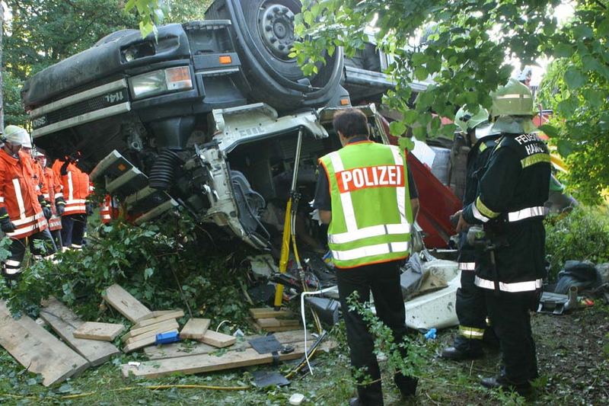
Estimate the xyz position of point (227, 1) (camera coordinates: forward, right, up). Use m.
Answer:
(4.29, -0.59, 1.54)

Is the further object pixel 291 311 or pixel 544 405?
pixel 291 311

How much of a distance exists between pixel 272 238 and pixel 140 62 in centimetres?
205

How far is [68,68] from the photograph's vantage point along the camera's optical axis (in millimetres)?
4355

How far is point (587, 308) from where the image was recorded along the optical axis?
4.37m

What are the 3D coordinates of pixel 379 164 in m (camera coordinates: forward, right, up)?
(2.88, 0.39, 0.20)

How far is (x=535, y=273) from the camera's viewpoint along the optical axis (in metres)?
2.96

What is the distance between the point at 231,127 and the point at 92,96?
1059 millimetres

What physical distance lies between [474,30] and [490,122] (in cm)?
98

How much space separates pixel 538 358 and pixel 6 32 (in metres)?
14.9

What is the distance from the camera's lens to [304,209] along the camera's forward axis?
5480 mm

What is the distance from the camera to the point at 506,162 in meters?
2.92

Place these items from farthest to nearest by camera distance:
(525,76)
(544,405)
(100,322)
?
(525,76), (100,322), (544,405)

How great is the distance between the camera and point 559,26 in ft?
8.13

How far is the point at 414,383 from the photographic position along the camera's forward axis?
9.84 feet

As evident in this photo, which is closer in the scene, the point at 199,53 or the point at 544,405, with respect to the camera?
the point at 544,405

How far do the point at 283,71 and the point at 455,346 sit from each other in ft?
8.16

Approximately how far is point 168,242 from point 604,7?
3418 millimetres

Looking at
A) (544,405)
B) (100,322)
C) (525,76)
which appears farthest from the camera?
(525,76)

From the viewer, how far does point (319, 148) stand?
5.17 meters

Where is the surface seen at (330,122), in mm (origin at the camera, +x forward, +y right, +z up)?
(4816, 226, 696)

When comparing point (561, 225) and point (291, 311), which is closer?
point (291, 311)

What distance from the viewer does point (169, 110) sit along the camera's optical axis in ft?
13.4
